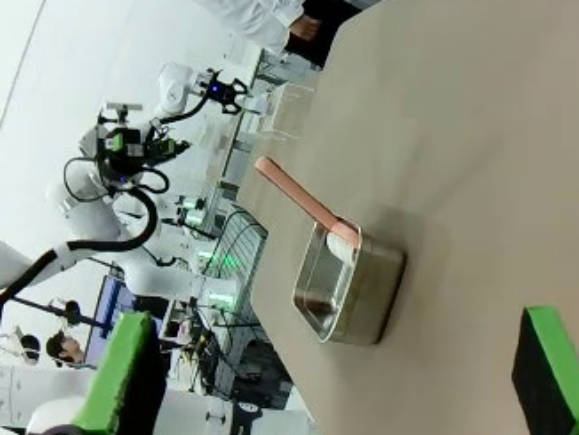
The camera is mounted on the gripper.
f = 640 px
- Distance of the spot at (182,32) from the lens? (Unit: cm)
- About 415.2 cm.
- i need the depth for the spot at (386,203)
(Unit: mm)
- About 746 mm.
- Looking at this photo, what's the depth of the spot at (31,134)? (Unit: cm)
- About 405.2 cm.
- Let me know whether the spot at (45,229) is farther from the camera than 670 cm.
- No.
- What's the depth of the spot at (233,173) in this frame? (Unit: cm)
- About 440.3 cm.
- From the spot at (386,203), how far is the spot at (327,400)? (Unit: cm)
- About 24.2 cm.
